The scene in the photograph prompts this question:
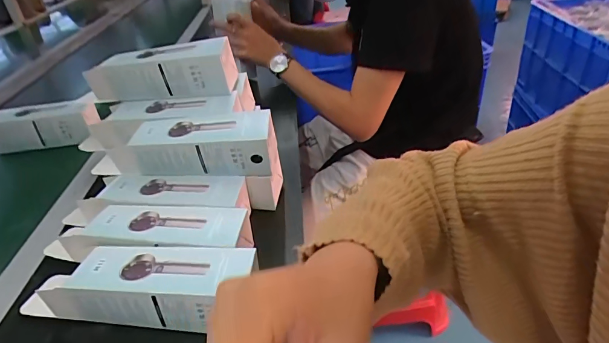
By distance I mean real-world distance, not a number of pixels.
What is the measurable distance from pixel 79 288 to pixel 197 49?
1.069 feet

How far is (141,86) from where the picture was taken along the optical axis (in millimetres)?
539

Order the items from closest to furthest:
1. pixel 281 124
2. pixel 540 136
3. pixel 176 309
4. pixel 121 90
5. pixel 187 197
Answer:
pixel 540 136 < pixel 176 309 < pixel 187 197 < pixel 121 90 < pixel 281 124

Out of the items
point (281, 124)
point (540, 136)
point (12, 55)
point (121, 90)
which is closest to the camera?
point (540, 136)

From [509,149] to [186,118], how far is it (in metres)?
0.36

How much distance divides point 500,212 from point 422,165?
7.9 cm

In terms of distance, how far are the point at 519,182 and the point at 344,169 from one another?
622 millimetres

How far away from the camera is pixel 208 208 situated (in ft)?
1.46

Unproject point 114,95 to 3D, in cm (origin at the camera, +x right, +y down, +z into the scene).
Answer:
(-25.4, -10.2, 54.4)

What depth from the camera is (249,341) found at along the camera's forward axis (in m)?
0.15

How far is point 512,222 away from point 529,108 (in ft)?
5.36

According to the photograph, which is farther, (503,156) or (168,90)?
(168,90)

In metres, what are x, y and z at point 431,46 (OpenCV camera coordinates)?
(0.237, -0.235, 0.762)

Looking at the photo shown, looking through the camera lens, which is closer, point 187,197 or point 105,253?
point 105,253

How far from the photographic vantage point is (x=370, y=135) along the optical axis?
788 millimetres

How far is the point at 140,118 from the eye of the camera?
52.2 cm

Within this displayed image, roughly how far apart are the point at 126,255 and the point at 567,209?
1.208ft

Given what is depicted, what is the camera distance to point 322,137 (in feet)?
3.49

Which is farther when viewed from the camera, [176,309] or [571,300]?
[176,309]

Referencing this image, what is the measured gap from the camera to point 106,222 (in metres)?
0.43

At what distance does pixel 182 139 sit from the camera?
18.10 inches

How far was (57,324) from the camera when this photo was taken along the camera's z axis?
390 millimetres

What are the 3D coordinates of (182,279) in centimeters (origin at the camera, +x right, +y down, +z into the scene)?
(-10.9, 9.6, 36.1)
